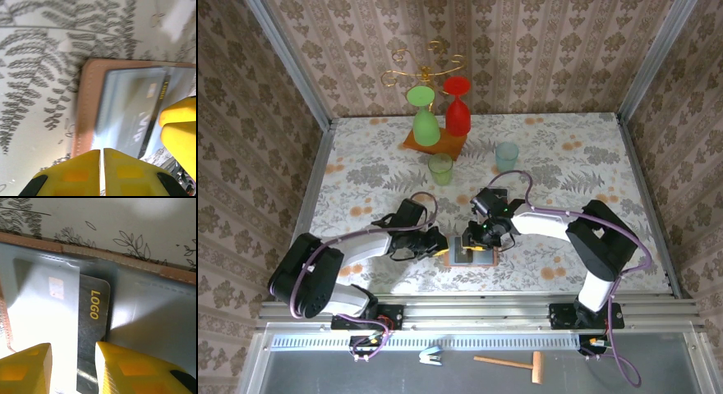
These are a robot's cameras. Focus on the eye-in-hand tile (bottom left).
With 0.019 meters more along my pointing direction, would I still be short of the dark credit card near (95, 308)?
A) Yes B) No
B
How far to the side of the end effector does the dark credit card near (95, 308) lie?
1.0 centimeters right
